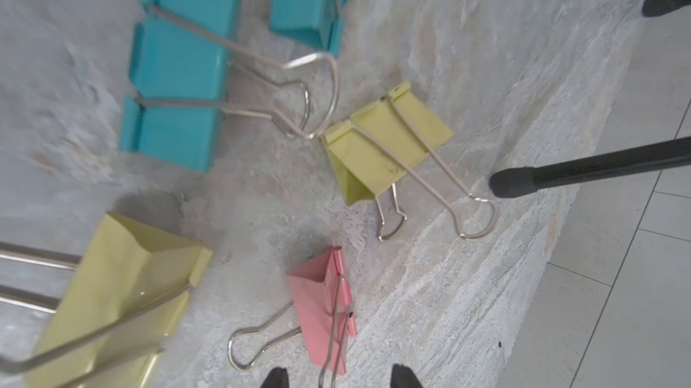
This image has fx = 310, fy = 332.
Could you estimate how far the yellow binder clip near (378,144) is from the fingertips of the gripper?
Answer: Roughly 0.081m.
Could you estimate how far the pink binder clip near (317,281) is from the fingertips of the gripper?
Answer: Roughly 0.038m.
